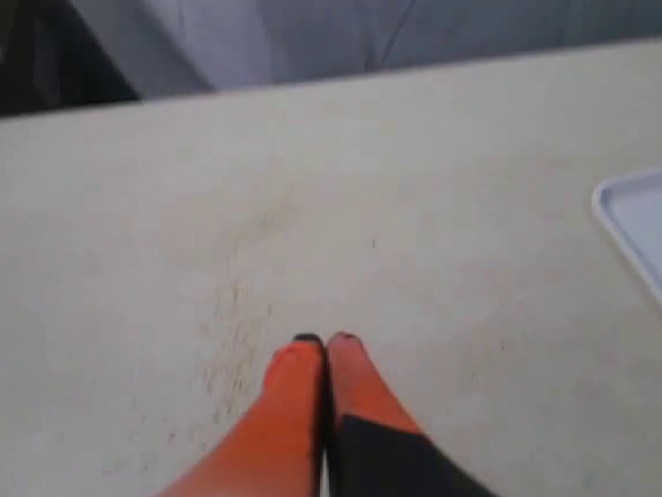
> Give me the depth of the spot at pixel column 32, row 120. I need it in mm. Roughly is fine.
625
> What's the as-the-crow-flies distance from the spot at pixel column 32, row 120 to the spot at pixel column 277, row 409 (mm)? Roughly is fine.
650
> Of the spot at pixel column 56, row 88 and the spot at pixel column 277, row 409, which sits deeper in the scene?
spot at pixel column 56, row 88
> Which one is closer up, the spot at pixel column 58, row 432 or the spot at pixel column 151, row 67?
spot at pixel column 58, row 432
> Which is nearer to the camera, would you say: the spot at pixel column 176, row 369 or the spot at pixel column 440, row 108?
spot at pixel column 176, row 369
